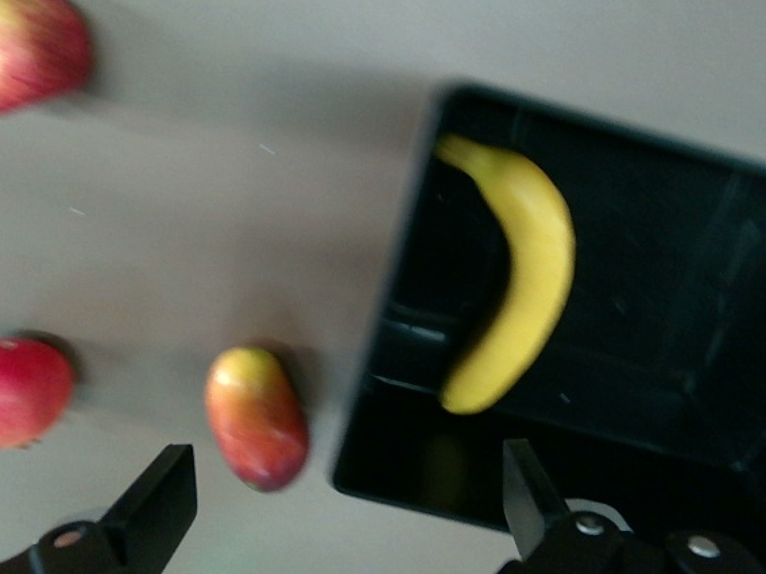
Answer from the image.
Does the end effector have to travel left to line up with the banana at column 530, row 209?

no

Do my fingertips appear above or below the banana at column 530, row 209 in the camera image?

In the camera image, the fingertips are below the banana at column 530, row 209.

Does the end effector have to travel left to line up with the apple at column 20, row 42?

yes

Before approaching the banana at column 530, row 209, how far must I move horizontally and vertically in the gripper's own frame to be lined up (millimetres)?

Shift 92 mm right and 77 mm up.

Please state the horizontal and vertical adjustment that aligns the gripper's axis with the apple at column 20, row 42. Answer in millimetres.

Shift 171 mm left and 160 mm up.

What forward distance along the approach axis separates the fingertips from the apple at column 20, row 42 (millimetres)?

107 mm or so.

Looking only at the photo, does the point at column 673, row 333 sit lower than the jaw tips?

No.

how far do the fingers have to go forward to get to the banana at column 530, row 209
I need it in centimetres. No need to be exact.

I'd say 14 cm.

